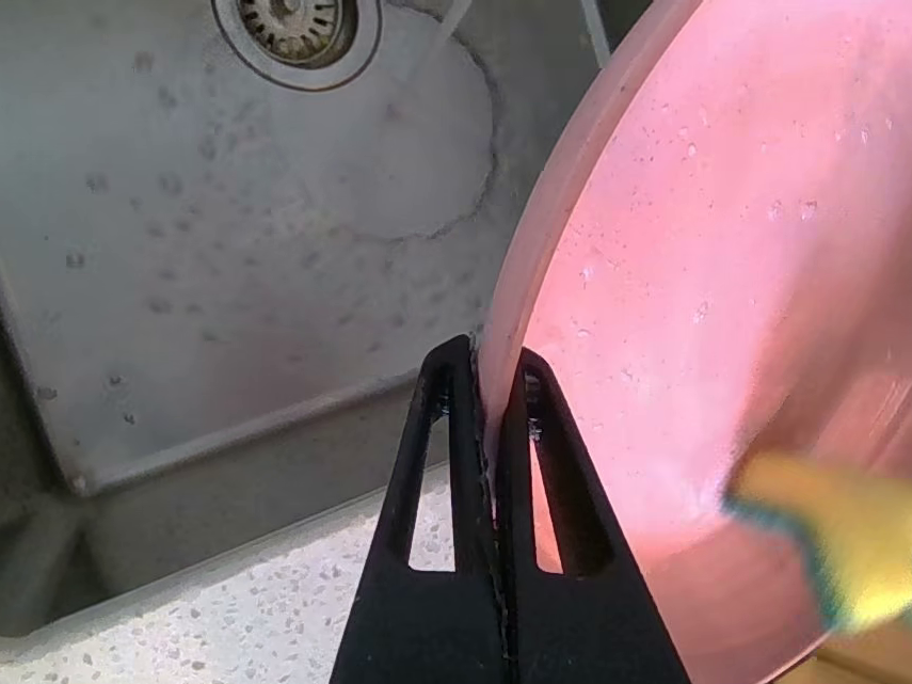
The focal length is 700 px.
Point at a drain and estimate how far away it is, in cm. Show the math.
Pixel: (305, 41)
Edge pixels: (230, 45), (377, 45)
Size in pixels = 377 − 230 = 147 px
Physical size ≈ 10.9 cm
Distance = focal length × physical size ÷ size in pixels = 700 × 10.9 ÷ 147 = 51.9 cm
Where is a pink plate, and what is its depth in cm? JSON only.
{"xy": [803, 231], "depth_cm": 16.8}
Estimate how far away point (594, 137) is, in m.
0.101
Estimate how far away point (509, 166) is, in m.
0.562
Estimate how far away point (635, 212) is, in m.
0.137
